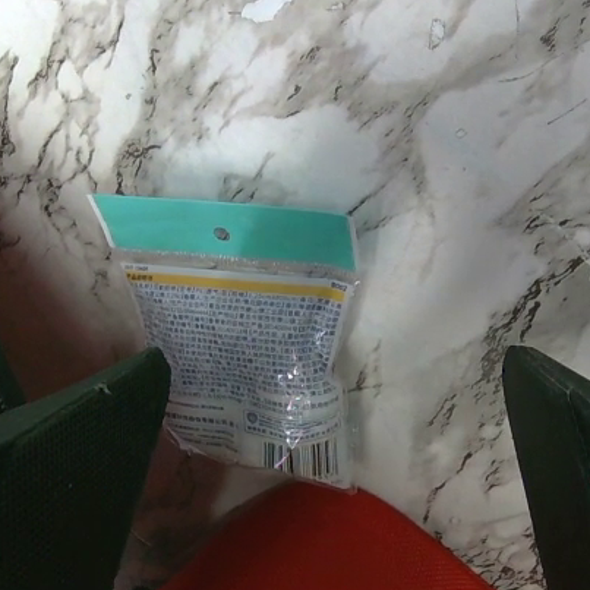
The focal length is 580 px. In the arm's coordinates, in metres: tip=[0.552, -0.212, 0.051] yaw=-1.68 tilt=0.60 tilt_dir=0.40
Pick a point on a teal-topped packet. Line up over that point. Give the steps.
Teal-topped packet: at (243, 287)
Spot straight below the gripper: (367, 320)
Offset right in the picture: about -0.032 m
Offset up in the picture: about 0.013 m
Picture right, in the arm's axes = (cos(yaw), sin(yaw)) = (cos(-1.68), sin(-1.68)) = (-0.109, -0.994)
Picture up, in the arm's axes = (-sin(yaw), cos(yaw)) = (0.994, -0.109)
Move = offset right * picture right + offset up * picture up = -0.032 * (-0.109, -0.994) + 0.013 * (0.994, -0.109) = (0.016, 0.030) m
Goal = tip + move = (0.552, -0.212) + (0.016, 0.030) = (0.568, -0.182) m
Length of the move = sqrt(0.016^2 + 0.030^2) = 0.034 m
Lined up before moving (within 0.02 m)? 0.034 >= 0.02, so no
